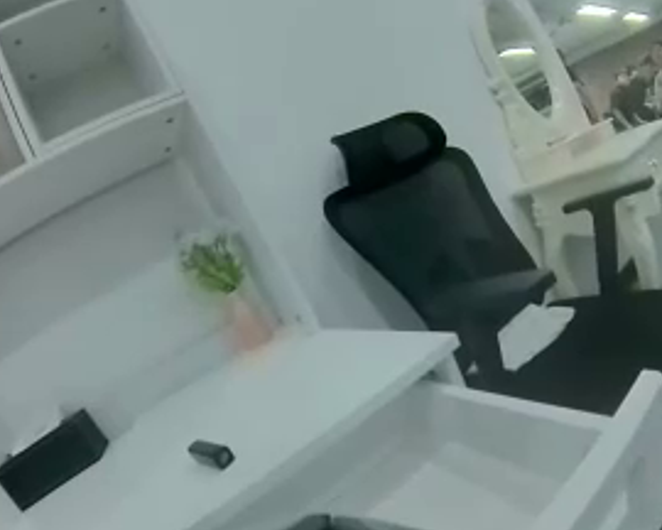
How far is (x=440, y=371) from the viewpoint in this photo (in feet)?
1.283

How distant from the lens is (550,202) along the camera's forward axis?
1.281 metres

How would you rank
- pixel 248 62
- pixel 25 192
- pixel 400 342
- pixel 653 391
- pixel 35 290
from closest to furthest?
1. pixel 653 391
2. pixel 400 342
3. pixel 25 192
4. pixel 35 290
5. pixel 248 62

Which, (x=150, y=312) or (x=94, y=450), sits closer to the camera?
(x=94, y=450)

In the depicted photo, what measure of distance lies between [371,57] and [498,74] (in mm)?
647

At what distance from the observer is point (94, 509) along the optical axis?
0.367 meters

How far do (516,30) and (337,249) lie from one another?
1.563 metres

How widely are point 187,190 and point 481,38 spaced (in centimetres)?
139.2

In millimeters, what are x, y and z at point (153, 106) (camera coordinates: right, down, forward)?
(-321, -299, 641)

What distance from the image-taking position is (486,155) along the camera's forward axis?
1.362 m

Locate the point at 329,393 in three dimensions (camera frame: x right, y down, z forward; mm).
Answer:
(-2, 140, 386)

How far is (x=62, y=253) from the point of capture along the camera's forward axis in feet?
2.424

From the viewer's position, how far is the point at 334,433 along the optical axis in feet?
1.007

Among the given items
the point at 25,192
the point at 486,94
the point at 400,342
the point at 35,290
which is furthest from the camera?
the point at 486,94

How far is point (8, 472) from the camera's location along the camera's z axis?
1.657 feet

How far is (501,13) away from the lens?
158.5cm

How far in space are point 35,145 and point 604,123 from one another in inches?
85.36

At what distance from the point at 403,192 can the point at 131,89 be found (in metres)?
0.746

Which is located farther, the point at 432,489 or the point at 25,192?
the point at 25,192

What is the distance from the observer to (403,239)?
0.952m

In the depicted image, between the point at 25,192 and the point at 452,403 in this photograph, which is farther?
the point at 25,192

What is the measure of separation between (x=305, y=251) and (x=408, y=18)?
1016 millimetres

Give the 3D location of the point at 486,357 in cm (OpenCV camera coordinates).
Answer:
(26.4, 14.9, 58.1)
